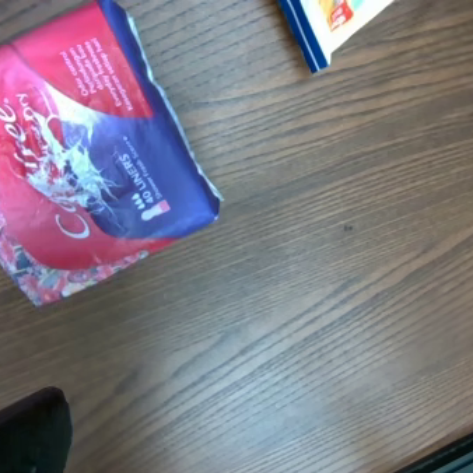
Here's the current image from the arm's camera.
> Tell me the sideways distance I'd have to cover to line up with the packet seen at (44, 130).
Around 130 millimeters to the left.
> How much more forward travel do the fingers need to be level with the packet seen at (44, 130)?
Still 163 millimeters.
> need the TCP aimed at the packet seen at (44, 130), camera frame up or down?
I'd say up.
